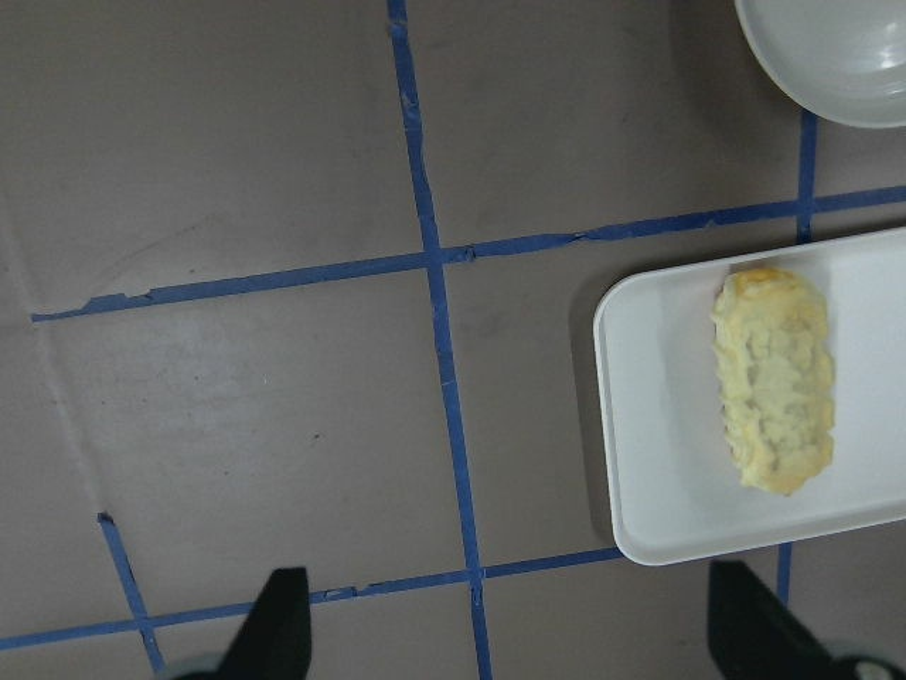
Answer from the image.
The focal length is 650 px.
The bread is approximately sixty-seven millimetres in width.
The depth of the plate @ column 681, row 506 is four hundred seventy-eight millimetres.
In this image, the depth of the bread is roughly four hundred two millimetres.
